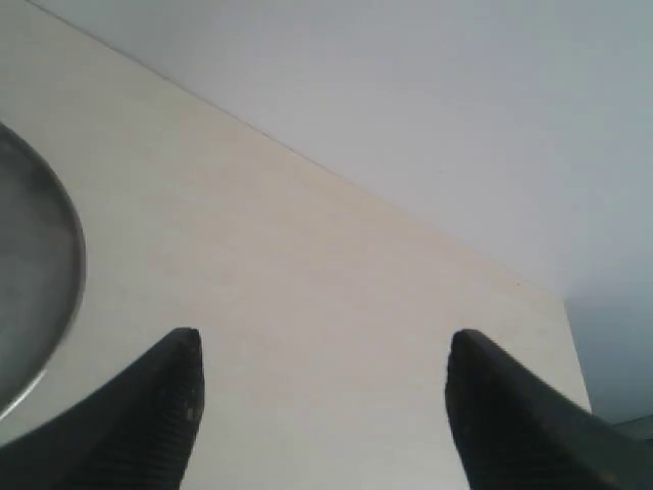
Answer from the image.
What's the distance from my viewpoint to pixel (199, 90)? 20.3 in
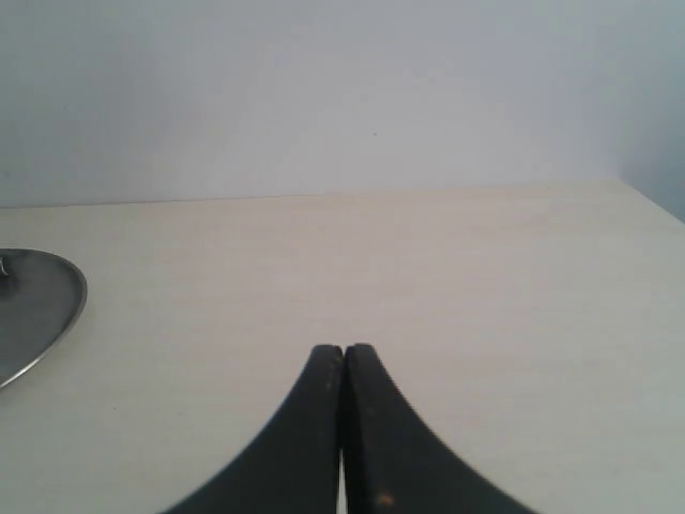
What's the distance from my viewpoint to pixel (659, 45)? 23.8 in
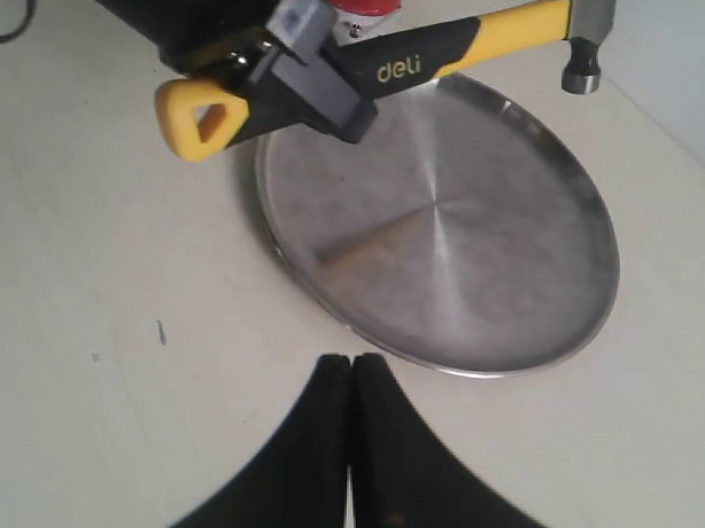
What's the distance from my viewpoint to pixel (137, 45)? 15.3 in
